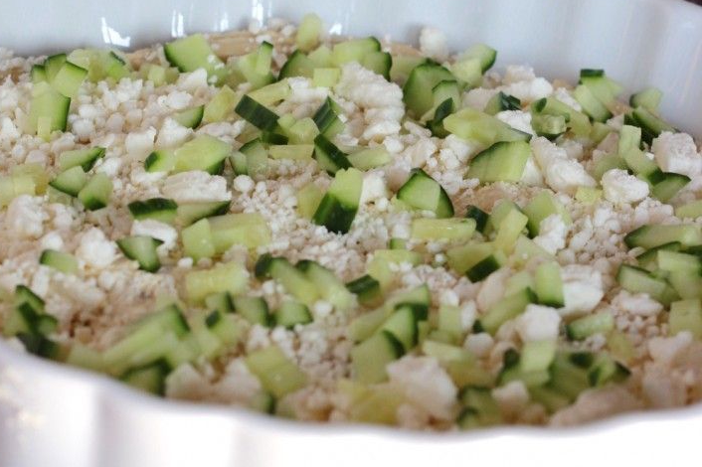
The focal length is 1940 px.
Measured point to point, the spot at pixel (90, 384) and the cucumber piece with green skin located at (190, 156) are 88 mm apart.
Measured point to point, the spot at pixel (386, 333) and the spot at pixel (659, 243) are 73 mm apart.
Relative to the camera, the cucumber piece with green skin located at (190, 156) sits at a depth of 458 mm.
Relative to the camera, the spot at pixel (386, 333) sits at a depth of 414 mm.
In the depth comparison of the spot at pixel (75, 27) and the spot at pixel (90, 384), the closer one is the spot at pixel (90, 384).
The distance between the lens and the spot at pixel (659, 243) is 445 mm.
